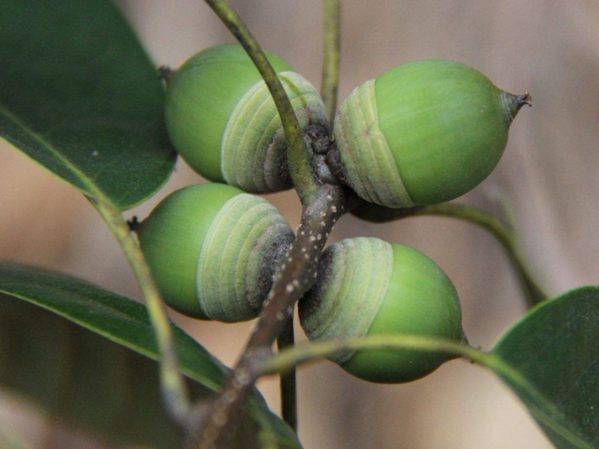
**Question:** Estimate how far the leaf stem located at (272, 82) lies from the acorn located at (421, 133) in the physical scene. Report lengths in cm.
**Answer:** 1.7cm

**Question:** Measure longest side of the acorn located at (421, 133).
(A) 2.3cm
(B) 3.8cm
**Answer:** A

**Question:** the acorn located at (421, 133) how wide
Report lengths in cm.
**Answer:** 1.6cm

